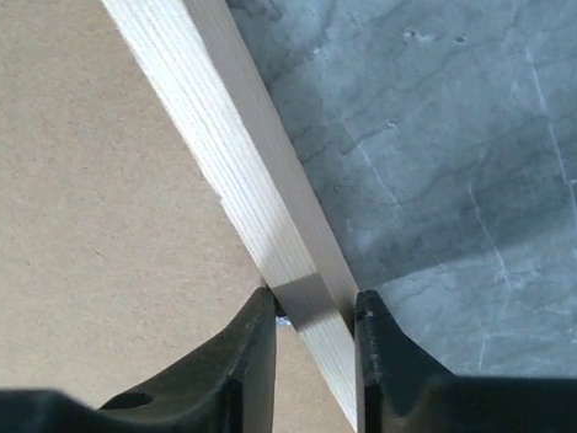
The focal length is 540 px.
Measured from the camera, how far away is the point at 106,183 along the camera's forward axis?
14.1 cm

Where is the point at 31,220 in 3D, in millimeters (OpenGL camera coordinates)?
(-69, -1, -152)

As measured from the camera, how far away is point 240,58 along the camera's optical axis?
0.390 ft

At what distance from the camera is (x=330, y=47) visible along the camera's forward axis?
11.9cm

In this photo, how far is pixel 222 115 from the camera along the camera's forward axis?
115mm

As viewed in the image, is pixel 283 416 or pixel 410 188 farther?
pixel 283 416

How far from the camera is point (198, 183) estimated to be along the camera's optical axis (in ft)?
0.449

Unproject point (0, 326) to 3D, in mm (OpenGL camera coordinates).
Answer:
(-92, -35, -179)

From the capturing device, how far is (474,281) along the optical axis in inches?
5.86

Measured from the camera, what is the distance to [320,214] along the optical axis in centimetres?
14.2

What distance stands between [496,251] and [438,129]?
0.041 meters

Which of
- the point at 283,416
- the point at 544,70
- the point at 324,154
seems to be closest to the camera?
the point at 544,70

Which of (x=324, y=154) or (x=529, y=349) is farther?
(x=529, y=349)

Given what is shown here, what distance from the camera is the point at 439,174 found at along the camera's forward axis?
13.2 cm

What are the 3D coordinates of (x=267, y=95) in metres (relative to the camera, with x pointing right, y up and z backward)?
(-0.005, 0.028, -0.127)

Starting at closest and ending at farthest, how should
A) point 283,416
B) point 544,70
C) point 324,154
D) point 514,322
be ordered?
point 544,70 < point 324,154 < point 514,322 < point 283,416

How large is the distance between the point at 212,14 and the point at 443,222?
76 millimetres

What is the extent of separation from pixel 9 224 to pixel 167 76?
0.073m

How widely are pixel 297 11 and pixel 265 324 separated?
0.223 feet

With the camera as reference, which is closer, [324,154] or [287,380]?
[324,154]

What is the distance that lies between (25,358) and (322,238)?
0.116m

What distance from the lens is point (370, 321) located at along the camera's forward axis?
4.38 inches
